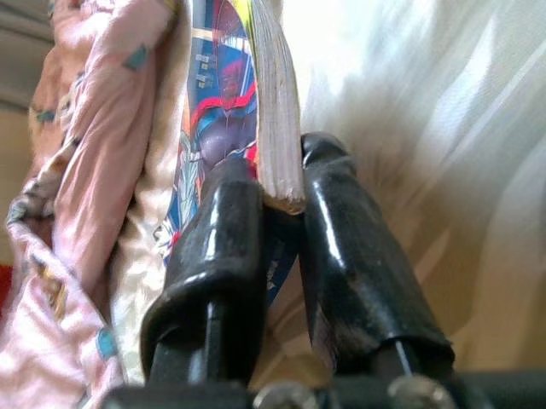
closest to cam between pixel (373, 52) and pixel (174, 85)?
=> pixel (373, 52)
Check whether the distance from the camera to pixel (203, 41) exceeds 9 centimetres. (yes/no)
=> Yes
How far into the scene is pixel (352, 92), counting from the camera, in cm? Digits only.
=> 15.8
